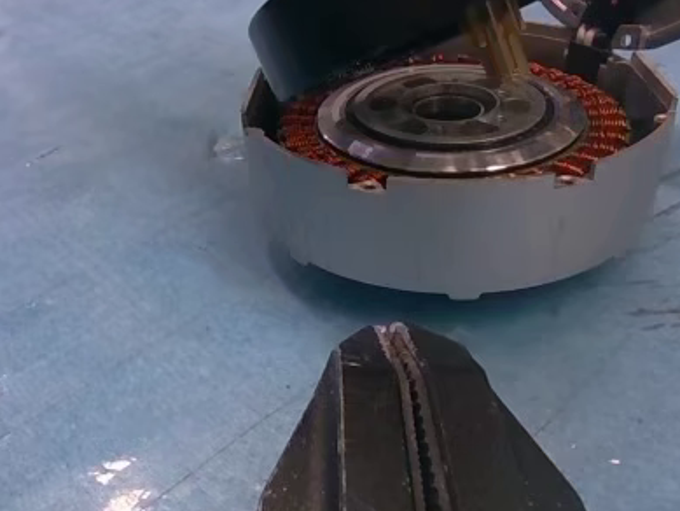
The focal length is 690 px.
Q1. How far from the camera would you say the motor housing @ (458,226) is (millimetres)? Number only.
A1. 134

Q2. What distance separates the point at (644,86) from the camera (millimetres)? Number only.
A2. 166

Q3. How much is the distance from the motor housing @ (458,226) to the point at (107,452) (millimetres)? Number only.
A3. 82

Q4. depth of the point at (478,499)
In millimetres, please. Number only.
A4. 64

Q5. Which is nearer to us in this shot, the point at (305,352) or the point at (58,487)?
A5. point at (58,487)

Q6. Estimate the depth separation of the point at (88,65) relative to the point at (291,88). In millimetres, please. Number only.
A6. 169

